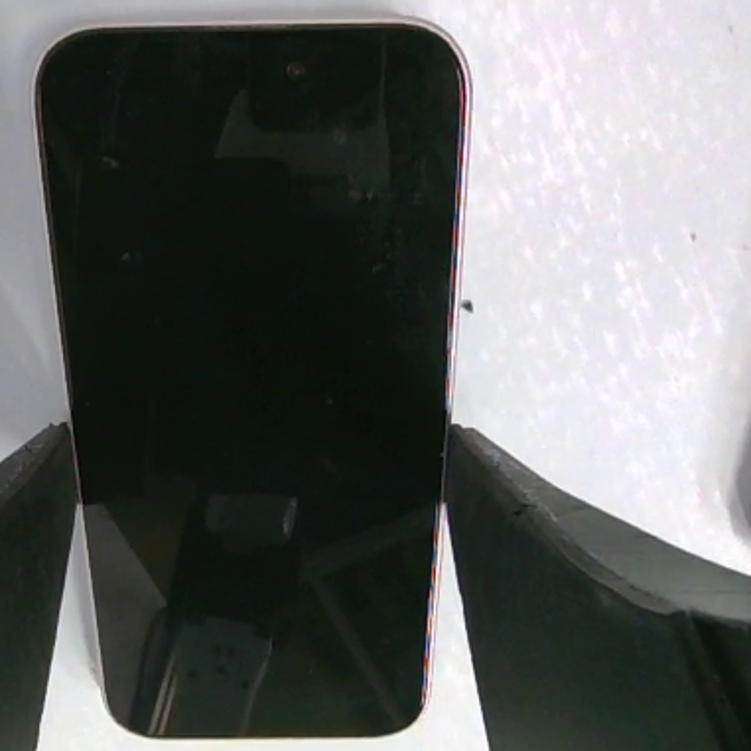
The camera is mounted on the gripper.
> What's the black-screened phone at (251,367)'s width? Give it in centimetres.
About 6.9cm.
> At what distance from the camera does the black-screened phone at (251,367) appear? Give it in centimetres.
Roughly 13.9cm from the viewpoint.
